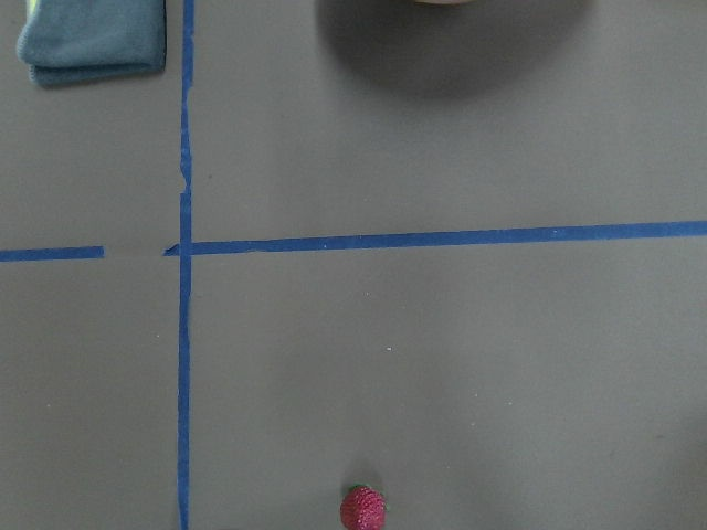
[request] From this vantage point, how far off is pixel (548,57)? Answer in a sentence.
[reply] The range from the camera to pixel (548,57) is 365 mm.
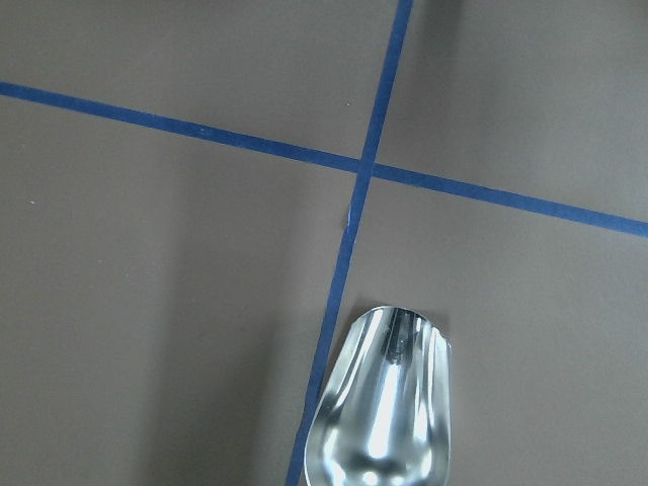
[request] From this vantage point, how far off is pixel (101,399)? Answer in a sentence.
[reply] The range from the camera to pixel (101,399) is 365 mm.
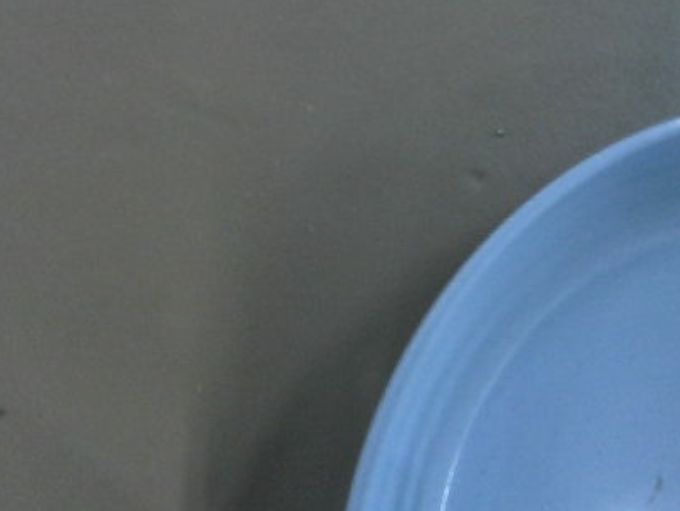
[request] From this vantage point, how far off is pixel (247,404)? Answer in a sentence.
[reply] The range from the camera to pixel (247,404) is 162 mm.
